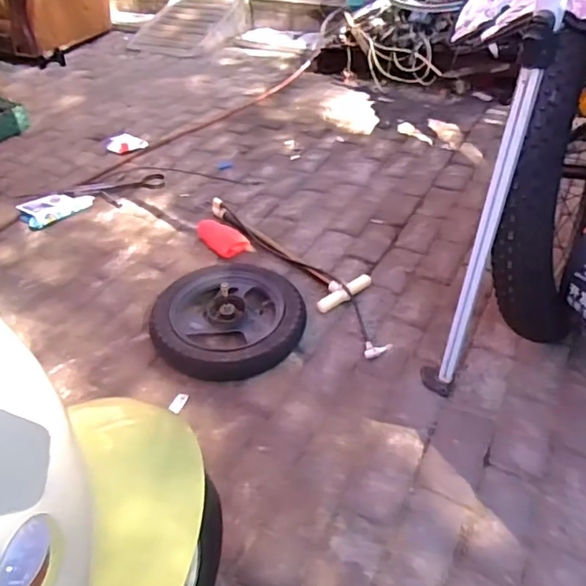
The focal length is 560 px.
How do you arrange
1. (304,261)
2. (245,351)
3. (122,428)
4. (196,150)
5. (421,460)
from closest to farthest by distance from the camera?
(122,428) < (421,460) < (245,351) < (304,261) < (196,150)

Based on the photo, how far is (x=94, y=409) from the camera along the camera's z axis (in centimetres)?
70.4

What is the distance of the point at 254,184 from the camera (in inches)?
77.69

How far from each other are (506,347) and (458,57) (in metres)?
1.743

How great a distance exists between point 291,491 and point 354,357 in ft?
1.212

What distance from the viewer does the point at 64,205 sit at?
187.1cm

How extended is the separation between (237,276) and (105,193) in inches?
32.71

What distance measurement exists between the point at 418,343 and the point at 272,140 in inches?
48.47

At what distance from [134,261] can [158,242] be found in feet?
0.417

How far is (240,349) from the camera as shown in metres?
1.260

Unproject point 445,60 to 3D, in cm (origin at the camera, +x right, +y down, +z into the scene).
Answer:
(71.5, -109.6, 259.5)

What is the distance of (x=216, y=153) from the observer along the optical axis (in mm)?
2187

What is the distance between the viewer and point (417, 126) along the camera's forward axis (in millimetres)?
2368

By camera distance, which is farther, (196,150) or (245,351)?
(196,150)

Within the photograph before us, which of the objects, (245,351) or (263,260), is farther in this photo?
(263,260)

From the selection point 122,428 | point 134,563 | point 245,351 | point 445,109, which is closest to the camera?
point 134,563

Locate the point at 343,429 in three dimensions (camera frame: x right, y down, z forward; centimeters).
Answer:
(9.7, 26.3, 109.9)

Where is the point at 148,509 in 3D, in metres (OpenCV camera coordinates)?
(-0.146, 0.216, 0.566)

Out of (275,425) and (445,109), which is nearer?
(275,425)

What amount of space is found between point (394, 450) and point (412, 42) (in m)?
2.211

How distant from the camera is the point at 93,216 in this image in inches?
71.66

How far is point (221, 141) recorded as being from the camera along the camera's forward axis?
2.262 meters

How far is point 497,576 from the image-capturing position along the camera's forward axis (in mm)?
915
